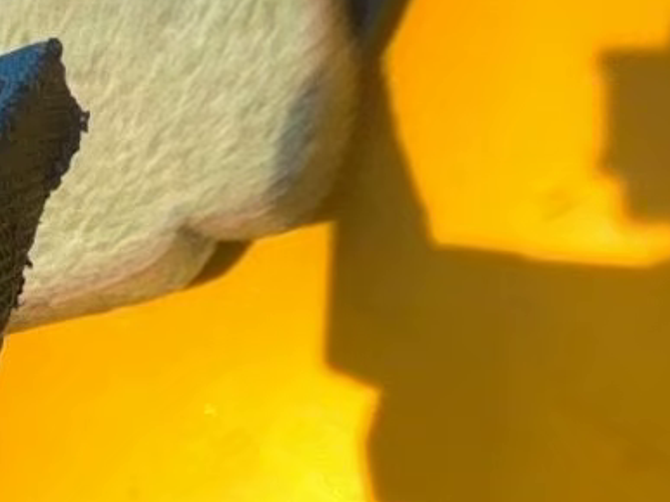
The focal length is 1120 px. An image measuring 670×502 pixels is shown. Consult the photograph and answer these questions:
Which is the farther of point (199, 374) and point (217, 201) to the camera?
point (199, 374)

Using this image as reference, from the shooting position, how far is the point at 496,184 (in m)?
0.227

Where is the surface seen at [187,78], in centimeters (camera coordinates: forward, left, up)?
(21.4, 2.8, 3.3)

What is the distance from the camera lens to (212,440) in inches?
9.32

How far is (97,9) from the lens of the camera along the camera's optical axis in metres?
0.225

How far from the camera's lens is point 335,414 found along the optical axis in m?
0.230

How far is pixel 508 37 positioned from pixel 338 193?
0.159 ft

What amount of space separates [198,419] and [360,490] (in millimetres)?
38

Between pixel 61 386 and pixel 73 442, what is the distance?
12mm

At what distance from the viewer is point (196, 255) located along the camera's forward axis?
0.213 m

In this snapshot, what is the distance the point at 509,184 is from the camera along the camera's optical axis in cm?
22.7

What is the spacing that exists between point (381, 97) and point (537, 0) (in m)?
0.039

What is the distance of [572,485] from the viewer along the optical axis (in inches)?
8.43

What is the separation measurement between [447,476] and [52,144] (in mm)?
126

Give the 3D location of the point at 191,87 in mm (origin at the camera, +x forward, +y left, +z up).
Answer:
(213, 27, 31)

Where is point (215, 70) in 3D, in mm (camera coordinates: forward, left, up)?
(212, 23, 35)

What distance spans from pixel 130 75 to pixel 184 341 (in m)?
0.059

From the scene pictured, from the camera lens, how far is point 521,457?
8.57 inches

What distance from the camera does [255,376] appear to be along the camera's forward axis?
23.6 centimetres
